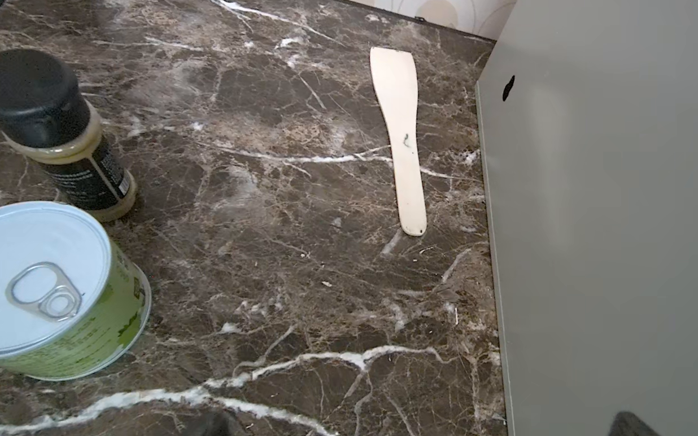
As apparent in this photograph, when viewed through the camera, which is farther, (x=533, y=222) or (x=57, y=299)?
(x=533, y=222)

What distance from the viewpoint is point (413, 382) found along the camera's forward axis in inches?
10.42

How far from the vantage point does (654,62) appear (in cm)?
16.1

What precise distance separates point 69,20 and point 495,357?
45.0 centimetres

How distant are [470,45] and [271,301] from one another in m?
0.367

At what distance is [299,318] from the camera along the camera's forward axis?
27.9 centimetres

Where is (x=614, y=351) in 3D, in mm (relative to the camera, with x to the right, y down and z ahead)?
(131, 62, 167)

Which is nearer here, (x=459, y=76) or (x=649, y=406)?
(x=649, y=406)

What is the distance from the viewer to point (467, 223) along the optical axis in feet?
1.087

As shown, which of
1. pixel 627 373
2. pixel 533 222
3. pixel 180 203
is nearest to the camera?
pixel 627 373

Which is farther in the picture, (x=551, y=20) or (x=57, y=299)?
(x=551, y=20)

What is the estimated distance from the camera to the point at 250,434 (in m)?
0.244

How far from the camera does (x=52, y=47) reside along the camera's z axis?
364 mm

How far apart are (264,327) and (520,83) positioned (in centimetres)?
26.9

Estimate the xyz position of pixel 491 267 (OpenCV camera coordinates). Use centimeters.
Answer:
(12.4, 4.0, 31.3)

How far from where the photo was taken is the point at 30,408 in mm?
244

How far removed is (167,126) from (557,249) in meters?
0.313

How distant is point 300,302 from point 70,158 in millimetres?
152

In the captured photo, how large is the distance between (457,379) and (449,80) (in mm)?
297

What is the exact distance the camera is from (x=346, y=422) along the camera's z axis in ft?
0.821

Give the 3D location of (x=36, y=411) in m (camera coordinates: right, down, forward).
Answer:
(-0.168, 0.100, 0.244)

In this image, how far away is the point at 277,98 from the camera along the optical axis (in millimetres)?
369

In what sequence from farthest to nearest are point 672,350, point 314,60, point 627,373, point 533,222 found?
point 314,60 > point 533,222 > point 627,373 > point 672,350
